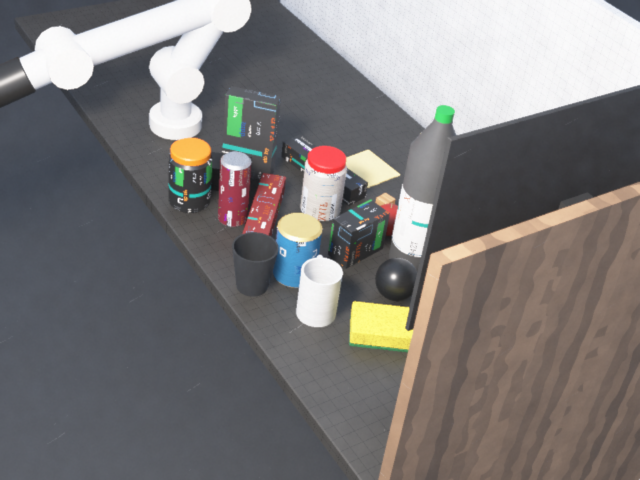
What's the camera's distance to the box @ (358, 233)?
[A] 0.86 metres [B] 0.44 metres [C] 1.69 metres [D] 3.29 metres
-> [C]
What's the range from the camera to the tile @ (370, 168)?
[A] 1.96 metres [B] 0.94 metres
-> [A]
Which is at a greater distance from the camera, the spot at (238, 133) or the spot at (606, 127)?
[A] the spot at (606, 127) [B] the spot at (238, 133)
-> [B]
